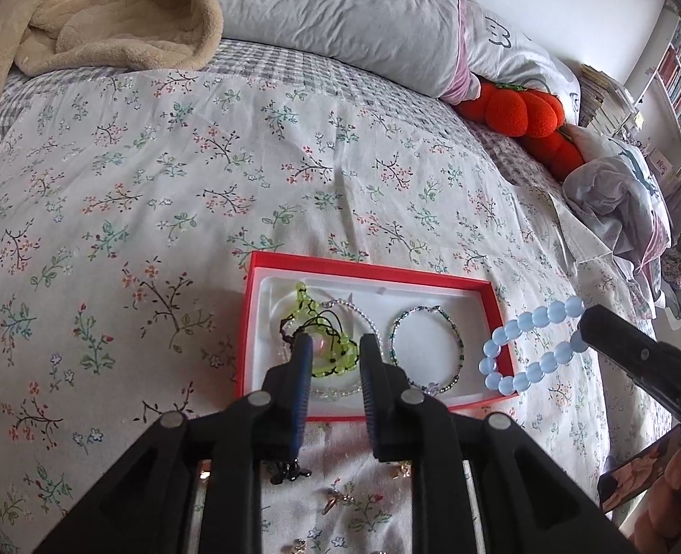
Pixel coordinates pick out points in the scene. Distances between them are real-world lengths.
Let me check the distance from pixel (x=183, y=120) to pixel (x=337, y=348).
Approximately 31.0 cm
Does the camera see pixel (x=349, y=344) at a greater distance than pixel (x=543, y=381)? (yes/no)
No
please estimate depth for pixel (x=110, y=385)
Approximately 12.9 cm
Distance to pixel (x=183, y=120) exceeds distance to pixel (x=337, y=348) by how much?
Approximately 10.7 cm
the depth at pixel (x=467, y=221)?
Approximately 36.8 cm
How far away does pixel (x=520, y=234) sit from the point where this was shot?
Approximately 40.3 cm
